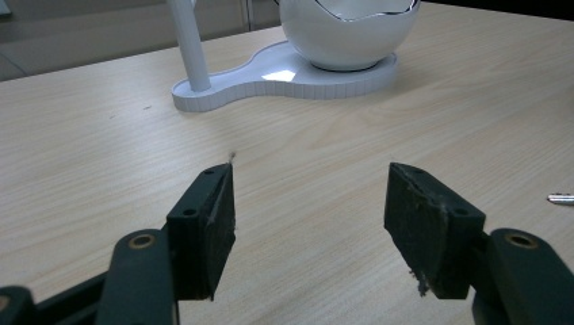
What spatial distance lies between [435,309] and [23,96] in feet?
1.441

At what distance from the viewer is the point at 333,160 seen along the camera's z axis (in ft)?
0.676

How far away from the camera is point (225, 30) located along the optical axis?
5.385 feet

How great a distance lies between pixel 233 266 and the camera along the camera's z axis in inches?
5.62

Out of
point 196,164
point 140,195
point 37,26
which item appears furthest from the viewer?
point 37,26

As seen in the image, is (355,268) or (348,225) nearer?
(355,268)

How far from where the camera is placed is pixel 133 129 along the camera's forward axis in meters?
0.255

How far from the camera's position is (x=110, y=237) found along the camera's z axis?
15.9 cm

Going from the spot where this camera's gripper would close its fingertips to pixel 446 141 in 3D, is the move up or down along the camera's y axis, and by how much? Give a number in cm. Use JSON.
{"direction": "up", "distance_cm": 2.3}

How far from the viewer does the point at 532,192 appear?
17.2 centimetres

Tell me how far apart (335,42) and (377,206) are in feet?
0.533

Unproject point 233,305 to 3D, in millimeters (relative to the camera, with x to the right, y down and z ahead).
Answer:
(-23, 62, 127)

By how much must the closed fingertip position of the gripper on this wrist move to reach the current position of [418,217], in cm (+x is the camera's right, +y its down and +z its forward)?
(2.7, 0.8, -3.2)

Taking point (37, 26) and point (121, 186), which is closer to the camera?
point (121, 186)

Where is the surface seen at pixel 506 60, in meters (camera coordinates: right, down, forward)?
(0.259, -0.121, 0.343)

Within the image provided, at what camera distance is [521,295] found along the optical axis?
5.0 centimetres

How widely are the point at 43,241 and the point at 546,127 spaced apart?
348 millimetres

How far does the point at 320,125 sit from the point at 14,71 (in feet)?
5.479

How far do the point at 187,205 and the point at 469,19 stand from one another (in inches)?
23.94

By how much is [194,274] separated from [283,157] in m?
0.144

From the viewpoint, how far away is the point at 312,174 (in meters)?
0.195

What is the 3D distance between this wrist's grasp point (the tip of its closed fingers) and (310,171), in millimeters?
84

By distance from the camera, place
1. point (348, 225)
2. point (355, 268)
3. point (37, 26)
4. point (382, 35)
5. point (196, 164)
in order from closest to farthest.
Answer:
point (355, 268) → point (348, 225) → point (196, 164) → point (382, 35) → point (37, 26)

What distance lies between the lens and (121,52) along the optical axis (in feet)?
4.766

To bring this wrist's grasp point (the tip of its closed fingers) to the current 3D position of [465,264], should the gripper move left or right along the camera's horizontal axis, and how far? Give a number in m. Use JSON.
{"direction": "right", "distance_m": 0.033}

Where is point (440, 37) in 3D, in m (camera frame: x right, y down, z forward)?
(0.224, -0.184, 0.427)
